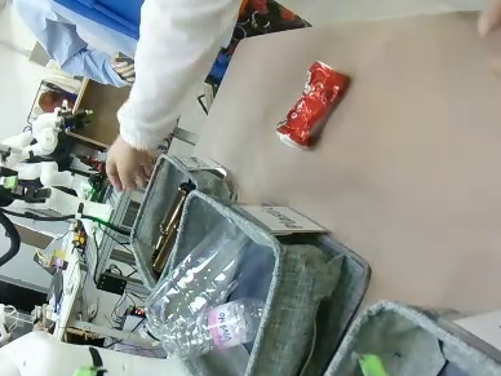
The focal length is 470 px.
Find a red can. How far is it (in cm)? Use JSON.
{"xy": [311, 102], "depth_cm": 61.1}
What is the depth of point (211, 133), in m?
1.013
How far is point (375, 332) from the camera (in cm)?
35.2
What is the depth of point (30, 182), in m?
1.035
